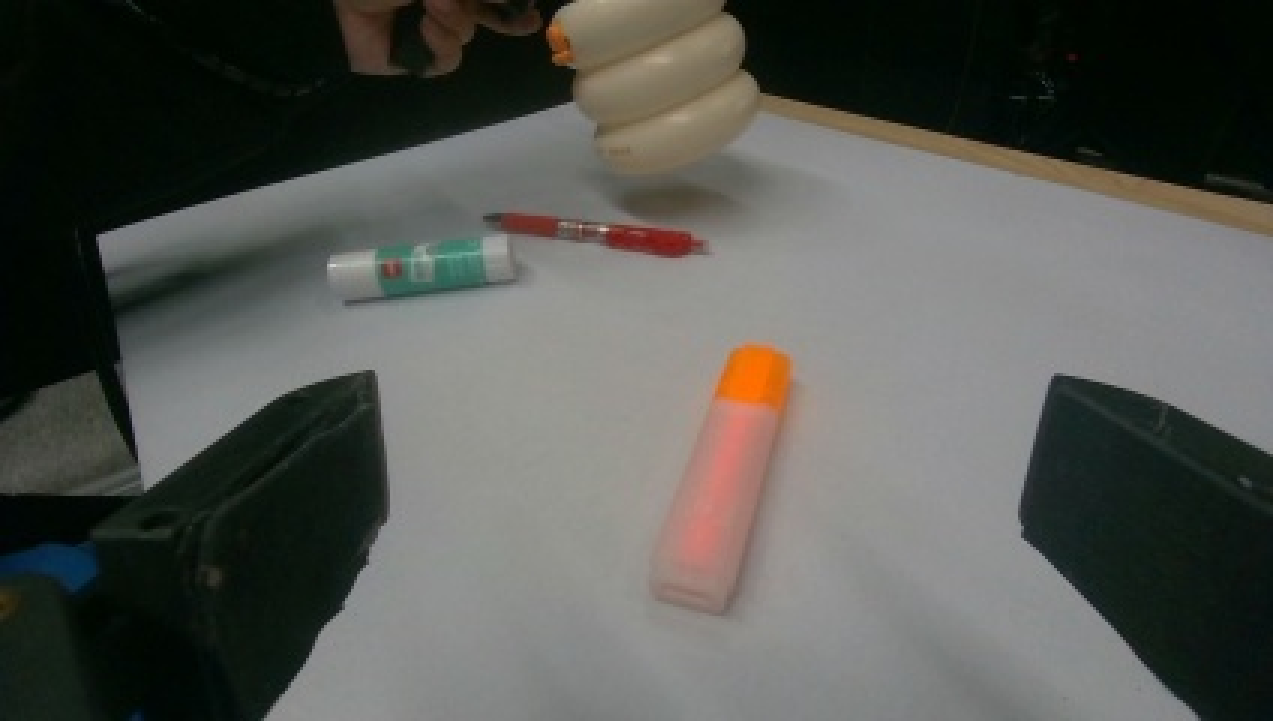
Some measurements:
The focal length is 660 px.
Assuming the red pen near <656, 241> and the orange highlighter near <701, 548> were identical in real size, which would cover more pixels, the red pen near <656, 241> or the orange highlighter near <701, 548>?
the orange highlighter
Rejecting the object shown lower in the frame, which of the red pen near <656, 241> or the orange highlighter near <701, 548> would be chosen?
the red pen
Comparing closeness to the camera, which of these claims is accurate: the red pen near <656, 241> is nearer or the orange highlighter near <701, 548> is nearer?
the orange highlighter is nearer
